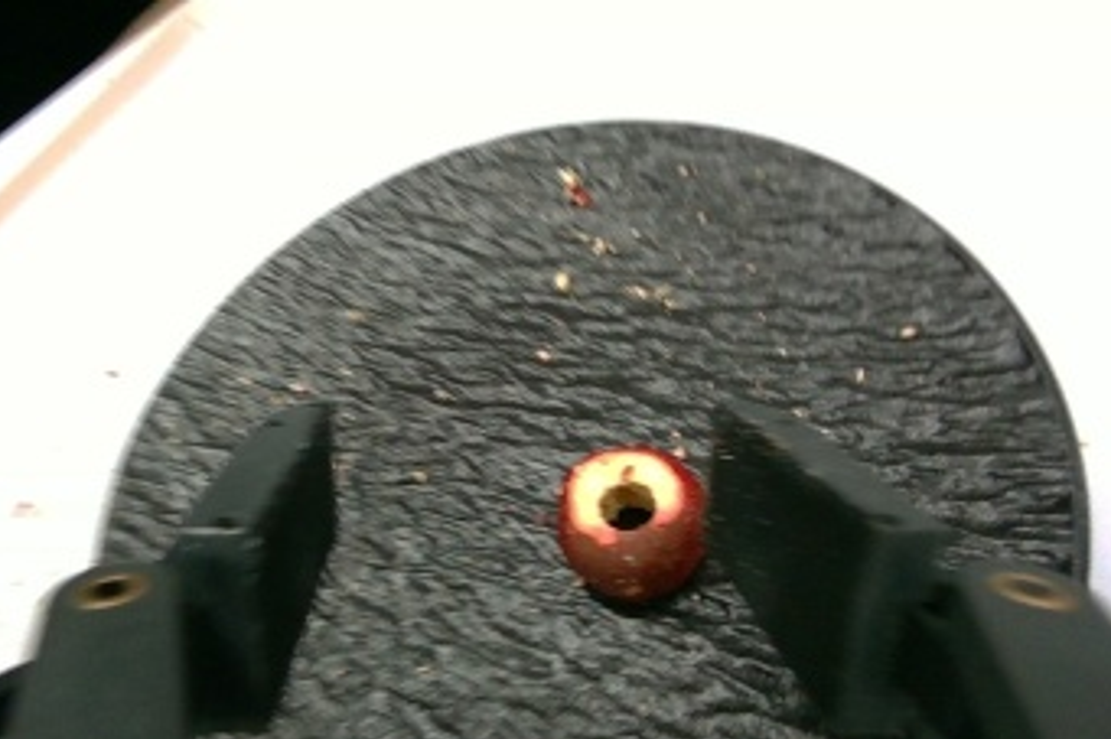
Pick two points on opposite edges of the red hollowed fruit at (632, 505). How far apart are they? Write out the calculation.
Real size ~ 2.9 cm
Edge pixels: (632, 447), (632, 600)
Apparent size = 600 - 447 = 153 px
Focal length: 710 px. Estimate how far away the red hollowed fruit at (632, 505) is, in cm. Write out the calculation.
Distance from the camera = focal length * real size / apparent size = 710 * 2.9 / 153 = 13.5 cm
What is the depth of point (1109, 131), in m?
0.18
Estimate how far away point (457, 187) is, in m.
0.22
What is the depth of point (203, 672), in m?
0.07
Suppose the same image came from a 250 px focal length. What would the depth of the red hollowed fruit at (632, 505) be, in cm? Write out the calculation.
Distance from the camera = focal length * real size / apparent size = 250 * 2.9 / 153 = 4.7 cm
